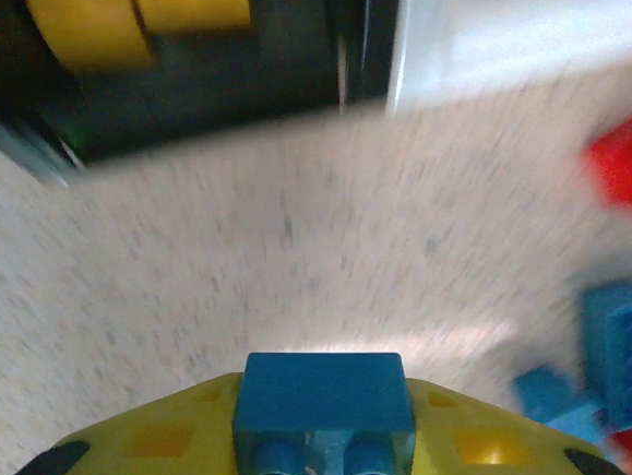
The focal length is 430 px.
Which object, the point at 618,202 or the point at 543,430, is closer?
the point at 543,430

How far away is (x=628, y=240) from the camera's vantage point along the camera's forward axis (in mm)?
195

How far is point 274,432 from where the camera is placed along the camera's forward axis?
7.2 centimetres

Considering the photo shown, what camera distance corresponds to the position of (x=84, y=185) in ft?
0.569

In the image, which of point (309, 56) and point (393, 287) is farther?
point (393, 287)

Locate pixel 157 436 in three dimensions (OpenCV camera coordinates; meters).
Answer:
(-0.027, 0.033, 0.070)

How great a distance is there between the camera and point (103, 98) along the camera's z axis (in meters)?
0.126

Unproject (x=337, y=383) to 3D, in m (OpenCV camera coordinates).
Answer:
(0.004, 0.028, 0.080)

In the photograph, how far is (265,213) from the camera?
18.1 cm

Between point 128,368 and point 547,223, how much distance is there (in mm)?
203

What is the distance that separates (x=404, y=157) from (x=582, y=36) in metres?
0.072

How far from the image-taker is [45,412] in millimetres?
198

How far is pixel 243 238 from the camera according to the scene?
7.21 inches

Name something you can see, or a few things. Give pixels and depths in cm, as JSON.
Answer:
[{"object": "blue brick", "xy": [322, 404], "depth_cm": 7.6}]

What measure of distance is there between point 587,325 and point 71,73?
24.6 cm

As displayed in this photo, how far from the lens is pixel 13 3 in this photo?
0.447 ft

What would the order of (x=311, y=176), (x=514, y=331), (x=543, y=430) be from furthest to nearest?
(x=514, y=331) > (x=311, y=176) > (x=543, y=430)

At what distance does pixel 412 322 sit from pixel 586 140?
11.0cm
